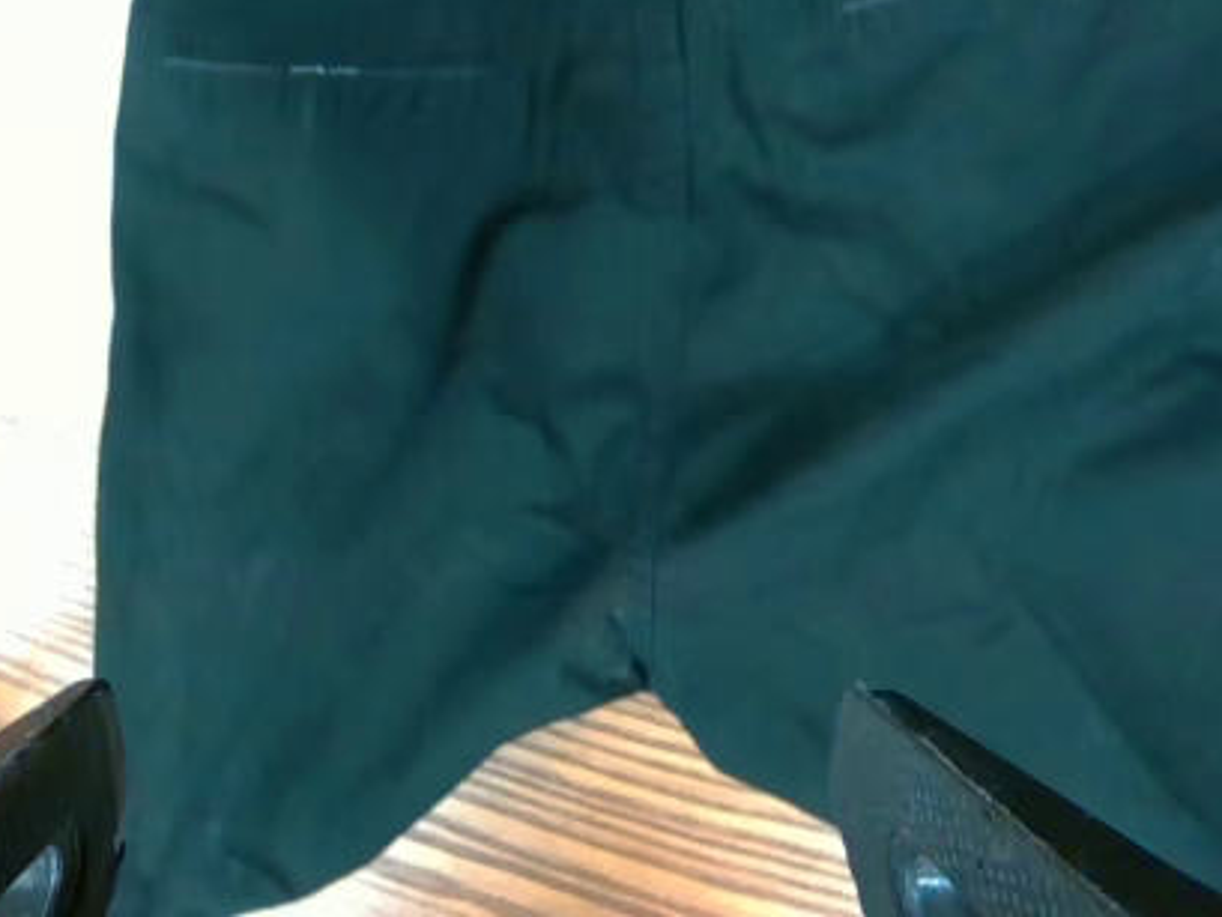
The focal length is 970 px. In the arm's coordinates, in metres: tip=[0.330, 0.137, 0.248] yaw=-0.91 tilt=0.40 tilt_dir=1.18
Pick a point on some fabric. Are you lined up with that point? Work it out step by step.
Fabric: pixel (790, 219)
Where the gripper would land: (648, 427)
Offset right in the image ≈ 0.043 m
Offset up in the image ≈ 0.069 m
Image right, in the arm's axes = (cos(yaw), sin(yaw)) = (cos(-0.91), sin(-0.91)) = (0.614, -0.790)
Image up, in the arm's axes = (-sin(yaw), cos(yaw)) = (0.790, 0.614)
Move = offset right × image right + offset up × image up = 0.043 × (0.614, -0.790) + 0.069 × (0.790, 0.614) = (0.081, 0.008) m
New position = tip + move = (0.330, 0.137) + (0.081, 0.008) = (0.411, 0.145) m
Distance to move = √(0.081² + 0.008²) = 0.081 m
Lined up (within 0.02 m)? 0.081 ≥ 0.02, so no
